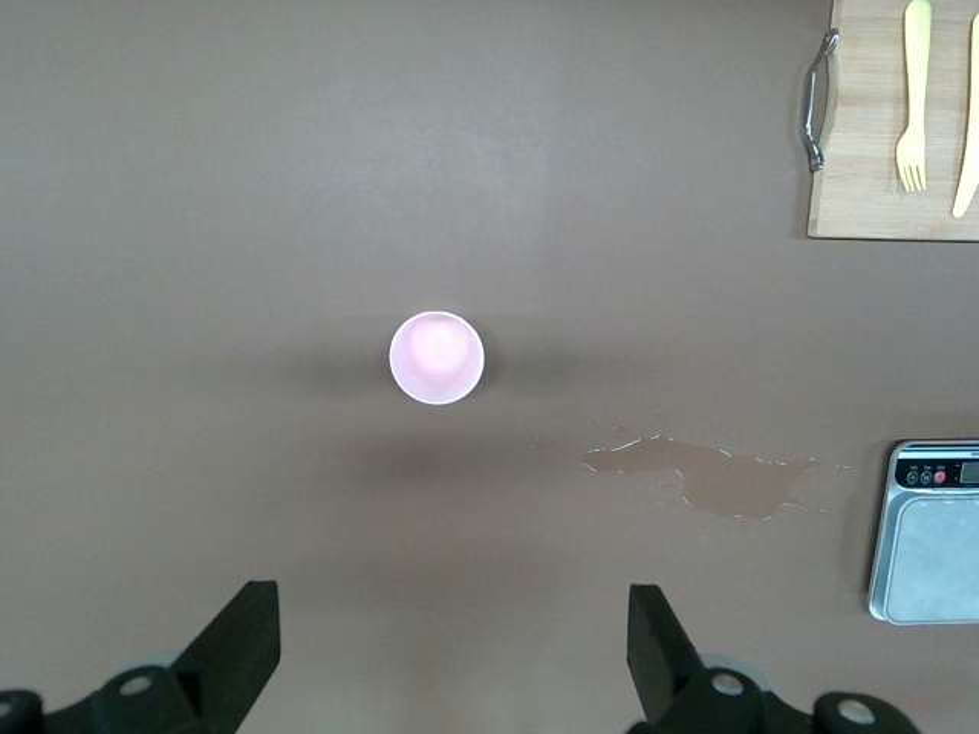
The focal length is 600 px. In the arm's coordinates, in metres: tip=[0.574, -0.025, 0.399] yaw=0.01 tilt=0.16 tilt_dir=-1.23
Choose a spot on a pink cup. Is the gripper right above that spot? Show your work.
Pink cup: pixel (436, 350)
Where the gripper would land: (460, 338)
Gap right in the picture: about -0.022 m
Gap up in the picture: about -0.011 m
Picture right, in the arm's axes = (cos(yaw), sin(yaw)) = (cos(0.01), sin(0.01)) = (1.000, 0.010)
Picture up, in the arm's axes = (-sin(yaw), cos(yaw)) = (-0.010, 1.000)
Move = gap right * picture right + gap up * picture up = -0.022 * (1.000, 0.010) + (-0.011) * (-0.010, 1.000) = (-0.022, -0.011) m
Goal = tip + move = (0.574, -0.025) + (-0.022, -0.011) = (0.552, -0.036) m
Length of the move = sqrt((-0.022)^2 + (-0.011)^2) = 0.025 m
Lined up (within 0.02 m)? 0.025 >= 0.02, so no
